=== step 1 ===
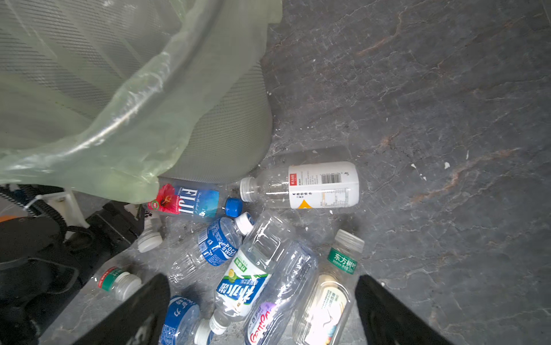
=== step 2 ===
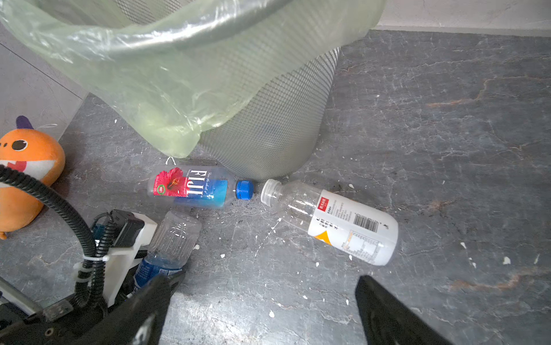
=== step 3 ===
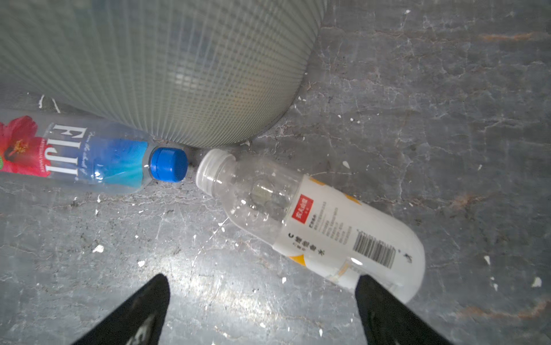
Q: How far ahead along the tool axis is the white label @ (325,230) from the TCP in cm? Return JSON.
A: {"result_cm": 4.4}
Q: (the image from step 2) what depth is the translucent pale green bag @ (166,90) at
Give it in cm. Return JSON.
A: {"result_cm": 11.3}
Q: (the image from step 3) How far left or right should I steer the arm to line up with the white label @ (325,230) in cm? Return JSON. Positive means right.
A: {"right_cm": 4.1}
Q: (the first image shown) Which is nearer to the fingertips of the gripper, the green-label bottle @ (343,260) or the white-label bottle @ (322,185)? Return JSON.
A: {"result": "white-label bottle"}
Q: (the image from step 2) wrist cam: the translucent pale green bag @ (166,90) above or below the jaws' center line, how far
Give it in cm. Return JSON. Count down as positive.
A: {"down_cm": -7.8}
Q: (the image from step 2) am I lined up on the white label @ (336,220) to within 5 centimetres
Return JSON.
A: {"result": false}
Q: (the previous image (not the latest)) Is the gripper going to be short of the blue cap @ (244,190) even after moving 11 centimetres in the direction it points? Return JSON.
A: {"result": true}
